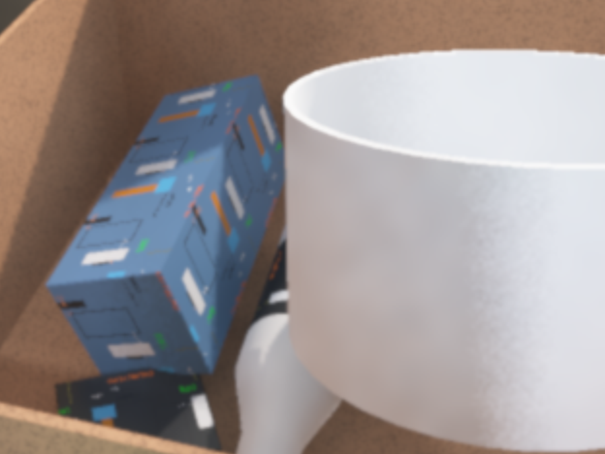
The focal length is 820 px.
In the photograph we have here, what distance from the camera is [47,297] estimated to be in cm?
52.9

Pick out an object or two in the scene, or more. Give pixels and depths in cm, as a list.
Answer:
- box (175, 233): 43.5 cm
- pot (526, 251): 29.4 cm

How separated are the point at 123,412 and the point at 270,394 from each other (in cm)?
8.4

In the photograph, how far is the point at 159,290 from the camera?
41.7 centimetres

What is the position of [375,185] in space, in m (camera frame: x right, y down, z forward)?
(0.026, -0.015, 0.309)

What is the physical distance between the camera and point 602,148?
458mm

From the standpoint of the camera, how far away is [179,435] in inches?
16.60

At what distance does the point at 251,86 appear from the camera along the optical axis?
0.558m

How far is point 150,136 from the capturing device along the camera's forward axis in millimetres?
546

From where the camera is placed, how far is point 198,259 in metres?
0.452

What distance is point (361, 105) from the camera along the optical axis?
45.1 centimetres

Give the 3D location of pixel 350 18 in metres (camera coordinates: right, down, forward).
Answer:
(0.030, -0.138, 0.575)
